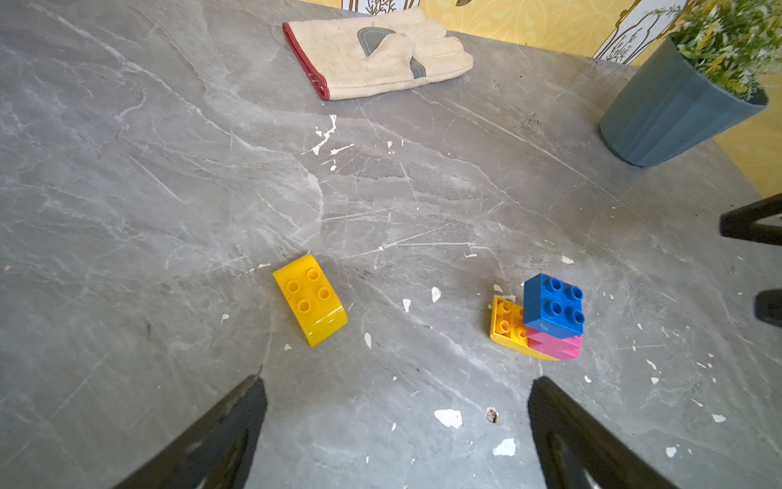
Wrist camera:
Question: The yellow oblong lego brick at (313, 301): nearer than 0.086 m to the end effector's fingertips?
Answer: no

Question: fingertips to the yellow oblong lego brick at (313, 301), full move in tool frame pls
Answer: 0.059 m left; 0.043 m down; 0.097 m forward

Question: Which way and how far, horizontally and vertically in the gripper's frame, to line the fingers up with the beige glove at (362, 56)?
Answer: 0.040 m left; 0.123 m up

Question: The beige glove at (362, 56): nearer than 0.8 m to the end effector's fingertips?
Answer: yes

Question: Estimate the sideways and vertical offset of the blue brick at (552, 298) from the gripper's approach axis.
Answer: 0.116 m right; 0.039 m down

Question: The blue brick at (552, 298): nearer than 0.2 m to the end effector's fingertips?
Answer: yes

